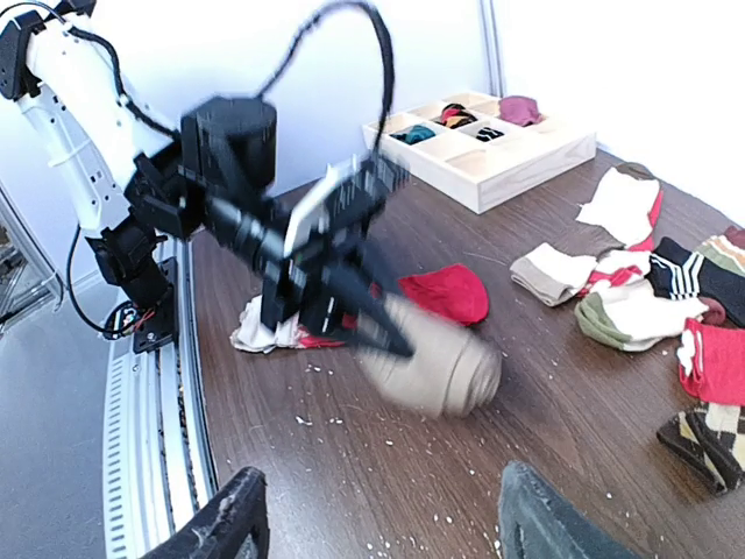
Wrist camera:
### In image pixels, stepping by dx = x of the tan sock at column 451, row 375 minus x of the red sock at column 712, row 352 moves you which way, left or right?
left

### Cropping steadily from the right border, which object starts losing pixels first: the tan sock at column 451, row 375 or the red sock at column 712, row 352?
the red sock

